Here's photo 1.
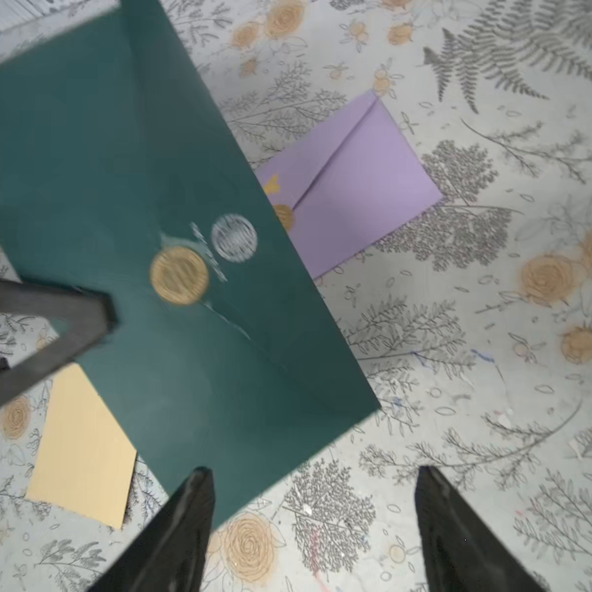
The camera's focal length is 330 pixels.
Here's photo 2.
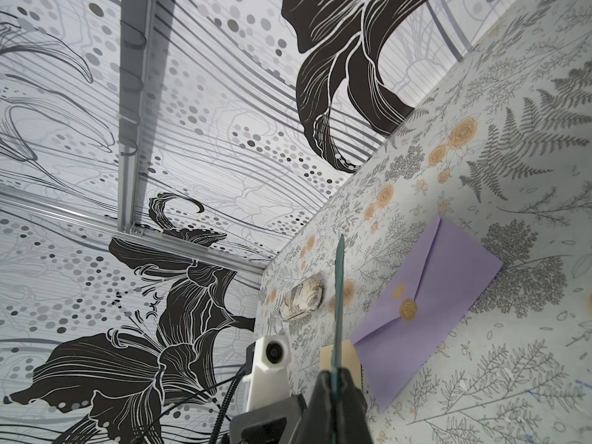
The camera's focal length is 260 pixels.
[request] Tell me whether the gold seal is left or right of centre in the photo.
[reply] right
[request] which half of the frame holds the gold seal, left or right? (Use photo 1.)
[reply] left
